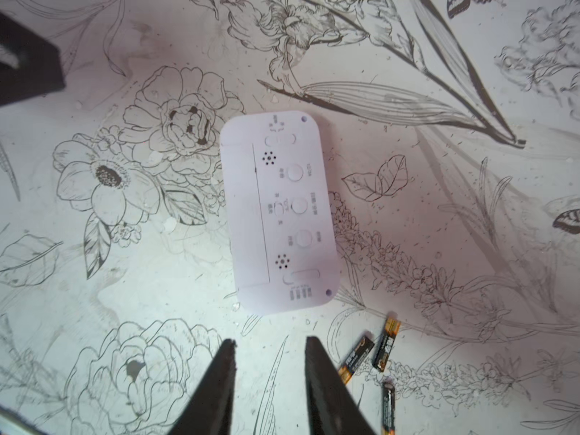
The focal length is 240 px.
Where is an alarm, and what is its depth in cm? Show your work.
Pixel: (277, 210)
Edges: (227, 218), (329, 205)
Apparent size = √((329 - 227)² + (218 - 205)²) = 103 px
Actual size ≈ 7.5 cm
Distance = focal length · actual size / apparent size = 240 · 7.5 / 103 = 17.5 cm
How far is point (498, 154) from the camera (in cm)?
24.5
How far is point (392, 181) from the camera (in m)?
0.23
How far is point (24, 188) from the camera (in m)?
0.21
